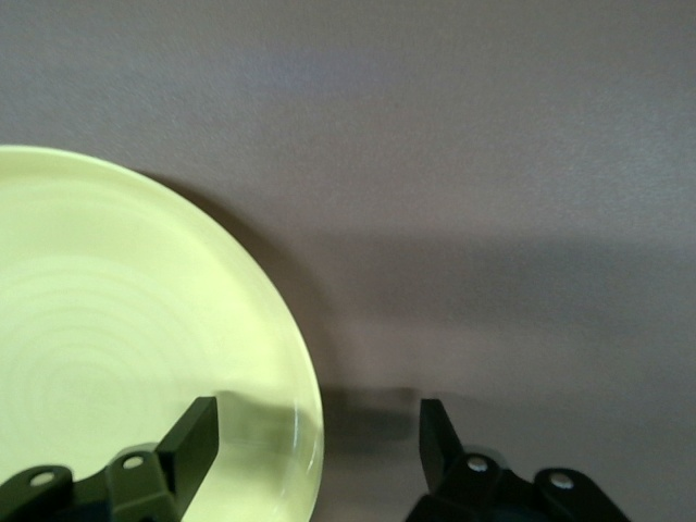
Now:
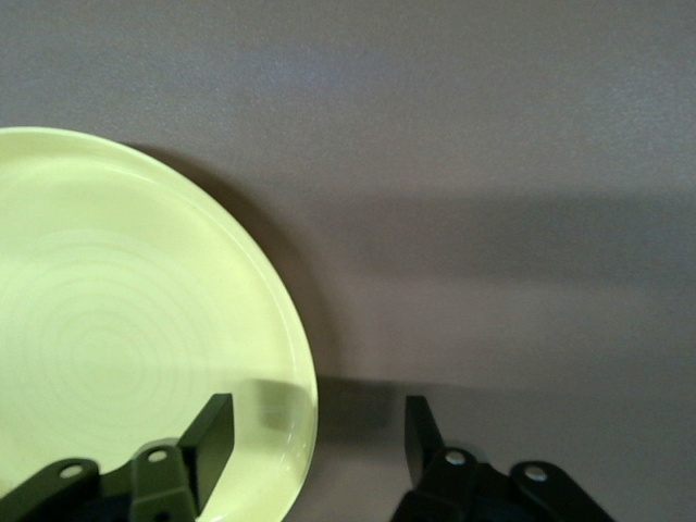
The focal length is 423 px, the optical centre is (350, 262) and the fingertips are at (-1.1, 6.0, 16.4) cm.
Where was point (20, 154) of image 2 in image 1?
[16, 174]
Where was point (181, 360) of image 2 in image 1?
[166, 382]
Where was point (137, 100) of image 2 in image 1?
[155, 128]
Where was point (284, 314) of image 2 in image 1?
[288, 334]
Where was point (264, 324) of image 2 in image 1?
[264, 342]
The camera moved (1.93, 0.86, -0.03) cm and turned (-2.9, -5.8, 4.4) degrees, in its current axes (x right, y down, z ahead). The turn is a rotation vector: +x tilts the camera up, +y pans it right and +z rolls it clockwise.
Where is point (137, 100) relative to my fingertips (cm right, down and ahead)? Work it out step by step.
In image 1: (155, 128)
Lens distortion: small
With the camera's turn undone = (155, 128) rotated by (2.9, 5.8, -4.4) degrees = (192, 124)
Parallax in x = 192 − 137 = 55 px
Pixels from centre = 192 − 350 = -158 px
Depth = (focal length × move right − pixels from centre × move ahead) ÷ parallax = (423 × 1.93 − (-158) × (-0.03)) ÷ 55 = (816.39 − 4.74) ÷ 55 = 811.65 ÷ 55 = 14.8 cm
Right of the camera = (x − centre x) × depth ÷ focal length = (137 − 350) × 14.8 ÷ 423 = -7.5 cm
Down from the camera = (y − centre y) × depth ÷ focal length = (100 − 262) × 14.8 ÷ 423 = -5.7 cm
Offset = (right, down, depth) − fingertips = (-7.5, -5.7, 14.8) − (-1.1, 6.0, 16.4) = (-6.4, -11.7, -1.6) cm
Would closing now pinch that exact spot? no
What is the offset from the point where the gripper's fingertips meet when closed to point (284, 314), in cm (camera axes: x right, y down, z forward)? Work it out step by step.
In image 1: (288, 334)
Lens distortion: small
With the camera's turn undone = (288, 334) rotated by (2.9, 5.8, -4.4) degrees = (336, 314)
Parallax in x = 336 − 284 = 52 px
Pixels from centre = 336 − 350 = -14 px
Depth = (focal length × move right − pixels from centre × move ahead) ÷ parallax = (423 × 1.93 − (-14) × (-0.03)) ÷ 52 = (816.39 − 0.42) ÷ 52 = 815.97 ÷ 52 = 15.7 cm
Right of the camera = (x − centre x) × depth ÷ focal length = (284 − 350) × 15.7 ÷ 423 = -2.4 cm
Down from the camera = (y − centre y) × depth ÷ focal length = (314 − 262) × 15.7 ÷ 423 = 1.9 cm
Offset = (right, down, depth) − fingertips = (-2.4, 1.9, 15.7) − (-1.1, 6.0, 16.4) = (-1.3, -4.1, -0.7) cm
Would closing now pinch that exact spot? no
